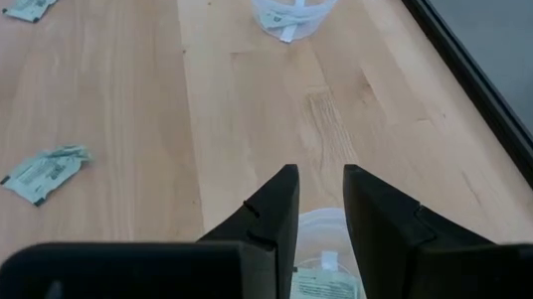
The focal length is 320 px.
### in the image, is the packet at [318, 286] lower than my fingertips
yes

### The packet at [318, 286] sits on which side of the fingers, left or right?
right

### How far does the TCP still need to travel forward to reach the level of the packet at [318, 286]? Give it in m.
0.070 meters

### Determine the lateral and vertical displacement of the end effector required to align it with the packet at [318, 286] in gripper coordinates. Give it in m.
0.011 meters to the right, 0.125 meters down

